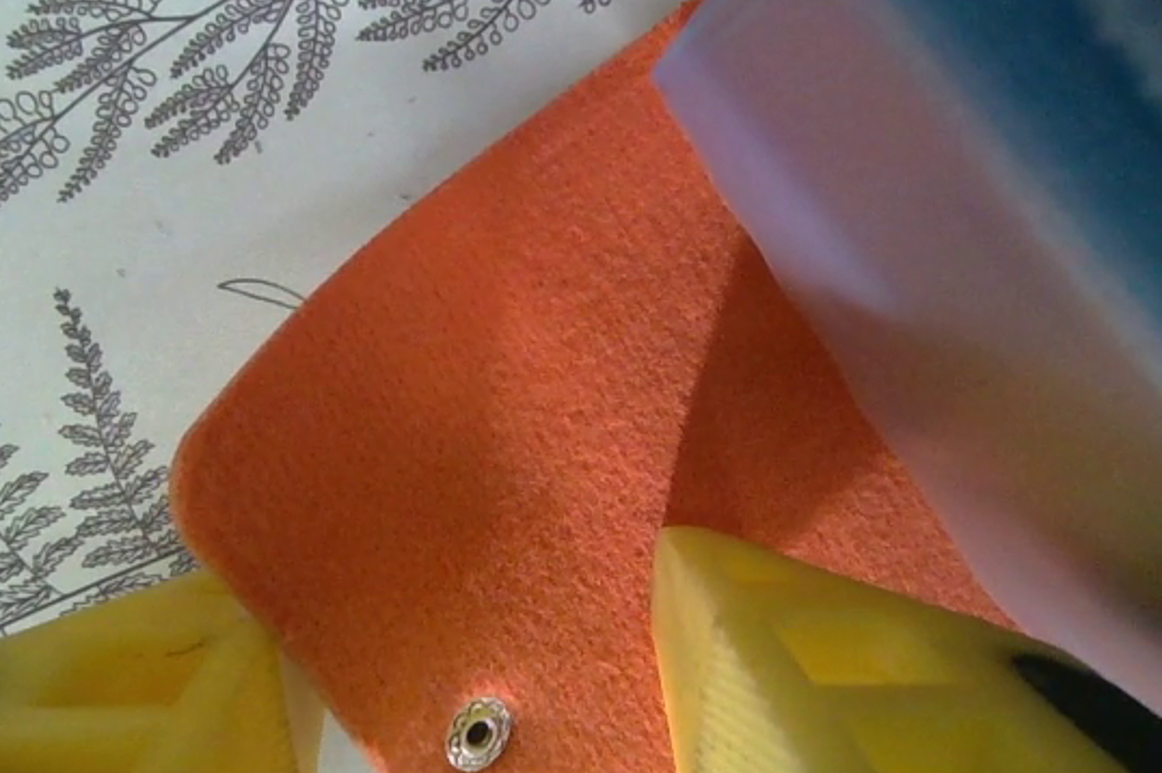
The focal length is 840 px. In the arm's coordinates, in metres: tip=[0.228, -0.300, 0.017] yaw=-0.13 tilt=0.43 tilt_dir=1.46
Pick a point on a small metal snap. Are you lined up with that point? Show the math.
Small metal snap: pixel (478, 735)
Where the gripper would land: (494, 574)
Offset right in the image ≈ -0.002 m
Offset up in the image ≈ -0.014 m
Image right, in the arm's axes = (cos(yaw), sin(yaw)) = (cos(-0.13), sin(-0.13)) = (0.992, -0.130)
Image up, in the arm's axes = (-sin(yaw), cos(yaw)) = (0.130, 0.992)
Move = offset right · image right + offset up · image up = -0.002 · (0.992, -0.130) + (-0.014) · (0.130, 0.992) = (-0.004, -0.014) m
Goal = tip + move = (0.228, -0.300) + (-0.004, -0.014) = (0.224, -0.314) m
Distance to move = √((-0.004)² + (-0.014)²) = 0.015 m
Lined up (within 0.02 m)? 0.015 < 0.02, so yes
